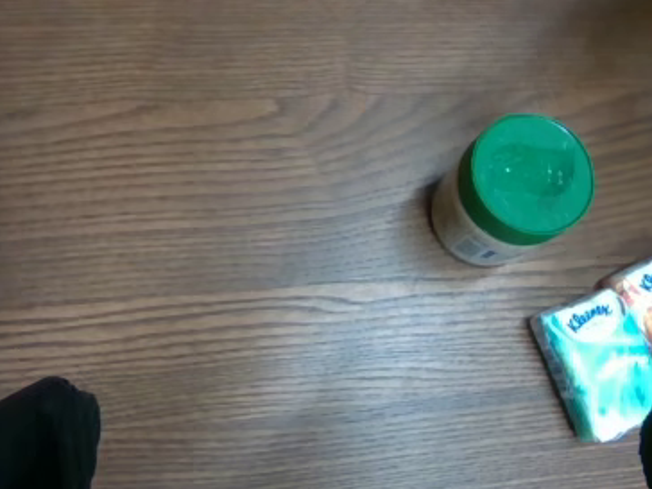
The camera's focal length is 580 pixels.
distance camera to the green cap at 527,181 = 0.29 metres.
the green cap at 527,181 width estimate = 0.07 metres.
